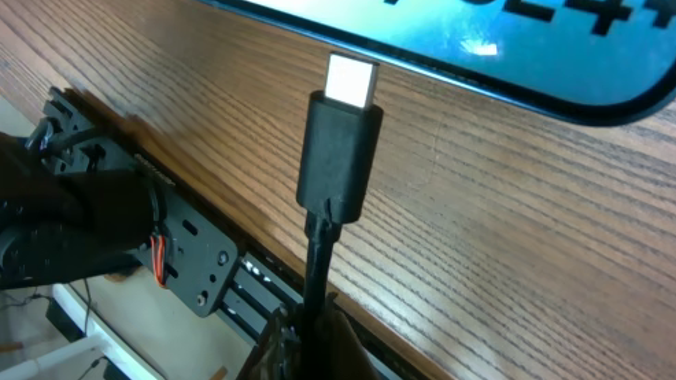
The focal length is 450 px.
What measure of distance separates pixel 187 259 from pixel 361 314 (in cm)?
13.4

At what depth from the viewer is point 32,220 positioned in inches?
8.83

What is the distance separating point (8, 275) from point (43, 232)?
28 millimetres

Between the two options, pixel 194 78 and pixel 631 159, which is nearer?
pixel 631 159

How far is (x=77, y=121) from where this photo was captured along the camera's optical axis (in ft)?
1.220

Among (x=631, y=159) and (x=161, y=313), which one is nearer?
(x=631, y=159)

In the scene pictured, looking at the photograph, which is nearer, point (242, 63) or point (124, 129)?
point (242, 63)

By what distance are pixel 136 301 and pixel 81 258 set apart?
1.495m

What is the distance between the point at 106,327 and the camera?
167.0 centimetres

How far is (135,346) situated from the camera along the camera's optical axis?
63.93 inches

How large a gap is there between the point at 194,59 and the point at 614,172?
11.58 inches

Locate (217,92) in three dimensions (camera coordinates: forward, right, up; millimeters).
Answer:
(336, -93, 75)

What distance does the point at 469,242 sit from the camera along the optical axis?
271 millimetres

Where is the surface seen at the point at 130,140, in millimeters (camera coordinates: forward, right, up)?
(373, -178, 43)

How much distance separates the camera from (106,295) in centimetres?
166.0

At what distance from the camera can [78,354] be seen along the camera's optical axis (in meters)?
1.763

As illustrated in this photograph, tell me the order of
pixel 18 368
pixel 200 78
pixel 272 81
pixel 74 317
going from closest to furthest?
pixel 272 81 < pixel 200 78 < pixel 18 368 < pixel 74 317

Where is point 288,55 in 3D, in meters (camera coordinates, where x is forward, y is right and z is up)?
(0.307, -0.035, 0.094)

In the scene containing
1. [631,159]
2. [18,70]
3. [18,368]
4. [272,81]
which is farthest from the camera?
[18,368]

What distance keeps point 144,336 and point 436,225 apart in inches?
63.23

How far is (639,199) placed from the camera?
0.234 meters

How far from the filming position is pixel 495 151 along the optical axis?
25.9 centimetres

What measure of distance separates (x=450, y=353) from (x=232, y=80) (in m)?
0.241
